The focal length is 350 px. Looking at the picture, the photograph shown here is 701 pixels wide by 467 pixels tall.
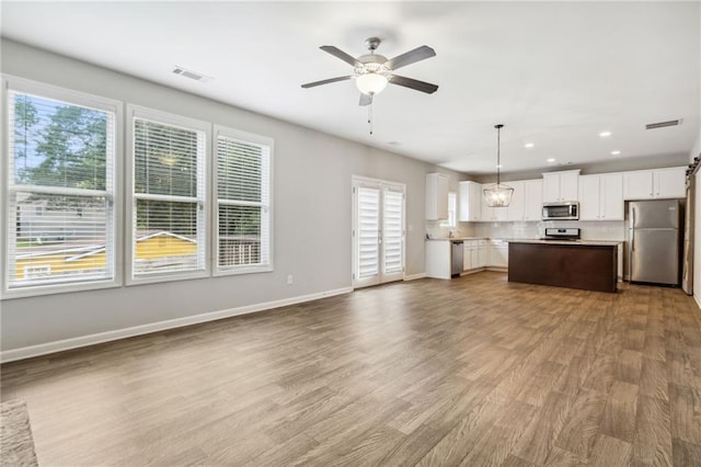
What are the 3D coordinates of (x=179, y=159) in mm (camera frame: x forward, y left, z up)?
(4160, 2050, 884)

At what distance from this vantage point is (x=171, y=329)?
400 centimetres

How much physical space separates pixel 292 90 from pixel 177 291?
2.73m

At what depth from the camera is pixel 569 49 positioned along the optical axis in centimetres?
309

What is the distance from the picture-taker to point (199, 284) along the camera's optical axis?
434 cm

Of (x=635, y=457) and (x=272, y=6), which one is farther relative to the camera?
(x=272, y=6)

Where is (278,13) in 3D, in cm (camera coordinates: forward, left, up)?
(264, 54, 166)

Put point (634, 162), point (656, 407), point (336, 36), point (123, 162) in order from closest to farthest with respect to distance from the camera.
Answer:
point (656, 407) → point (336, 36) → point (123, 162) → point (634, 162)

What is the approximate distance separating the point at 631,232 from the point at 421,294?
4998 mm

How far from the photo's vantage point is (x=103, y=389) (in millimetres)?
2539

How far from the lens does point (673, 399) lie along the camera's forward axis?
2408 mm

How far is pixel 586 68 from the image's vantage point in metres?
3.45

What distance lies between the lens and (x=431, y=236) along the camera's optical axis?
852 cm

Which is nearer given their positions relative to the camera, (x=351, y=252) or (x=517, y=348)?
(x=517, y=348)

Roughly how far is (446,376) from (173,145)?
151 inches

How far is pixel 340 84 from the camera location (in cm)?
391

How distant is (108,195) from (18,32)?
1.50m

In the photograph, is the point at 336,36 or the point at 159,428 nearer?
the point at 159,428

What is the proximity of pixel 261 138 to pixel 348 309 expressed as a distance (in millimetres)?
2753

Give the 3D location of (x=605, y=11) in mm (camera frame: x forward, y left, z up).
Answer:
(2541, -1860, 1620)

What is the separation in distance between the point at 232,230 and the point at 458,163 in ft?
19.6

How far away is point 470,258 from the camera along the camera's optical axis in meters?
9.08

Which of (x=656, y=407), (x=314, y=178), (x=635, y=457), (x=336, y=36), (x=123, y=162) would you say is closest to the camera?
(x=635, y=457)
